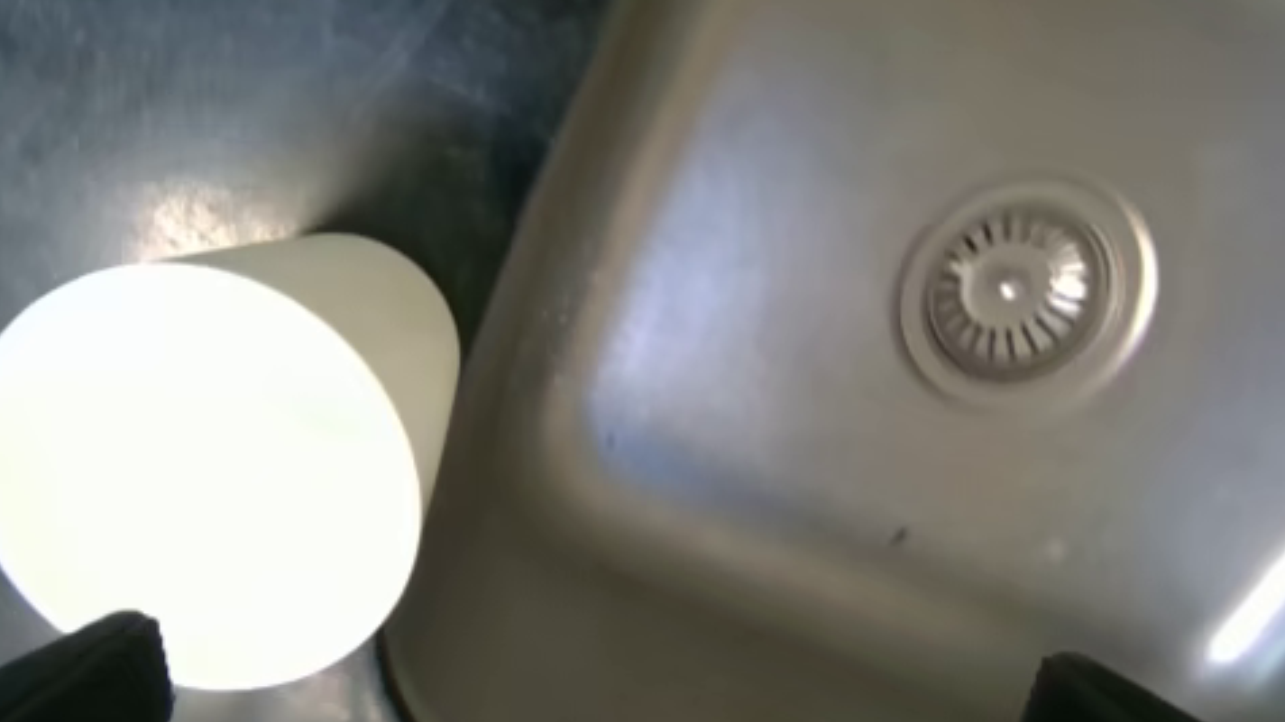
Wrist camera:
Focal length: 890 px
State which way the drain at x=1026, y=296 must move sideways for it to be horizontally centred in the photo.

left

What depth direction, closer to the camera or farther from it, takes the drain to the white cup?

closer

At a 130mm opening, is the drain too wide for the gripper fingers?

no

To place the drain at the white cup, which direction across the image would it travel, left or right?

left

